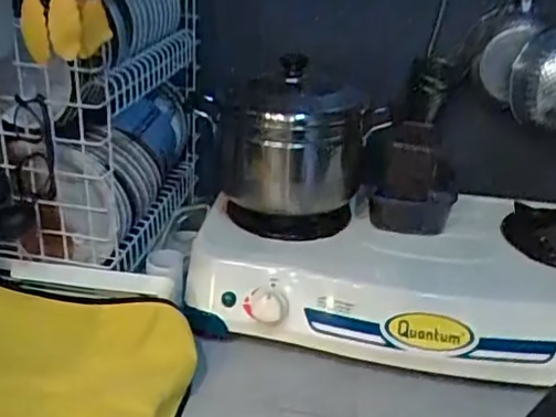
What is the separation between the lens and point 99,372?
0.76m

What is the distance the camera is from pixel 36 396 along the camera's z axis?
738 millimetres

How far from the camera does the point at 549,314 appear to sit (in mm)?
864

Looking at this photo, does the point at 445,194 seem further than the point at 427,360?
Yes

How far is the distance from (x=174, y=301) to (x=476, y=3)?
0.75 m

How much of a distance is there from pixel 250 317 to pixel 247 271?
0.212 feet

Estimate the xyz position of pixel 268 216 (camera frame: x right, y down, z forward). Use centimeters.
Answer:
(-1.5, 1.3, 97.6)

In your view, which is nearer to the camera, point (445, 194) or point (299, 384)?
point (299, 384)

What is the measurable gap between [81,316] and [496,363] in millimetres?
563

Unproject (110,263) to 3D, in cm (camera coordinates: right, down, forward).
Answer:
(-24.9, 8.1, 90.7)

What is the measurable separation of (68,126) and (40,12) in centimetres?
15.0

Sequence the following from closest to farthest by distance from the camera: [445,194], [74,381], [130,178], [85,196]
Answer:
[74,381] → [85,196] → [130,178] → [445,194]

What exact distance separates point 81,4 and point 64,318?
40.6cm

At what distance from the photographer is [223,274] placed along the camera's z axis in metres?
0.89

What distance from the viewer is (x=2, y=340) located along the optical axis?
0.79m

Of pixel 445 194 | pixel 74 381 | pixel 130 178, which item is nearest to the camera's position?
pixel 74 381

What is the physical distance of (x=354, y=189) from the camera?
1.00 metres

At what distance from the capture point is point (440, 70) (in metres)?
1.12

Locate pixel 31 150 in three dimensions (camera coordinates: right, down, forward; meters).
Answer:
(-0.330, -0.077, 0.810)

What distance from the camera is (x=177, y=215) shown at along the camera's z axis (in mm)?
1138

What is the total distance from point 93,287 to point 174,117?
0.40m

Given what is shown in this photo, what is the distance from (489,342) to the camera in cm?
85.0

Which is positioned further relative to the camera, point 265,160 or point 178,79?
point 178,79
